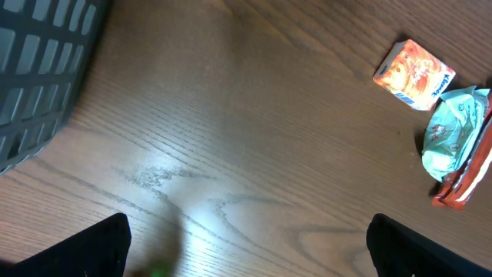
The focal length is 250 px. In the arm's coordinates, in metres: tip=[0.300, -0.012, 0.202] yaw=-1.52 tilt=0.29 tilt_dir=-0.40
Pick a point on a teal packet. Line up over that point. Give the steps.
Teal packet: pixel (457, 120)
Where the gripper would land: (223, 132)
Gap right in the picture ~ 0.281 m
Gap up in the picture ~ 0.019 m
Picture right, in the arm's axes = (cos(yaw), sin(yaw)) = (cos(-1.52), sin(-1.52)) = (0.051, -0.999)
Picture up, in the arm's axes = (-sin(yaw), cos(yaw)) = (0.999, 0.051)
Move = gap right * picture right + gap up * picture up = 0.281 * (0.051, -0.999) + 0.019 * (0.999, 0.051) = (0.033, -0.280) m
Goal = tip + move = (0.300, -0.012) + (0.033, -0.280) = (0.333, -0.292) m
Distance to move = sqrt(0.033**2 + (-0.280)**2) = 0.282 m
Lined up before moving (within 0.02 m)? 0.282 >= 0.02, so no
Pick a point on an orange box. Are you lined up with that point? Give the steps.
Orange box: pixel (413, 75)
Where the gripper would land: (223, 132)
Gap right in the picture ~ 0.216 m
Gap up in the picture ~ 0.070 m
Picture right, in the arm's axes = (cos(yaw), sin(yaw)) = (cos(-1.52), sin(-1.52)) = (0.051, -0.999)
Picture up, in the arm's axes = (-sin(yaw), cos(yaw)) = (0.999, 0.051)
Move = gap right * picture right + gap up * picture up = 0.216 * (0.051, -0.999) + 0.070 * (0.999, 0.051) = (0.081, -0.212) m
Goal = tip + move = (0.300, -0.012) + (0.081, -0.212) = (0.381, -0.224) m
Distance to move = sqrt(0.081**2 + (-0.212)**2) = 0.227 m
Lined up (within 0.02 m)? 0.227 >= 0.02, so no
